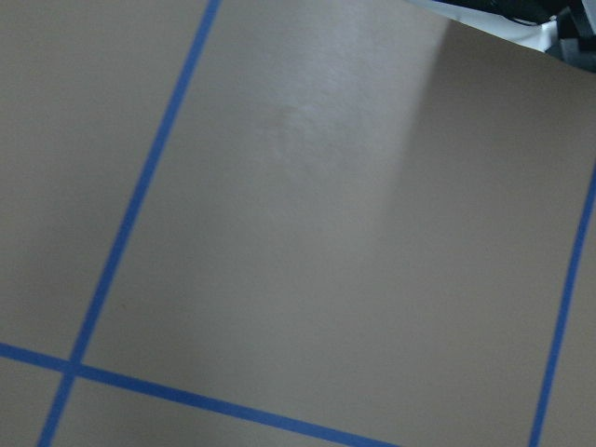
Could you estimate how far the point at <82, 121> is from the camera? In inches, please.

14 inches

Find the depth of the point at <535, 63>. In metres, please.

0.41 metres

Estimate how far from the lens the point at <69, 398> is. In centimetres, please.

33 centimetres

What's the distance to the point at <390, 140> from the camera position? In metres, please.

0.39 metres

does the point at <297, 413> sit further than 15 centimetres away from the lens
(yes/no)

Yes

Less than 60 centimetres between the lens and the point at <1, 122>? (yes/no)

Yes

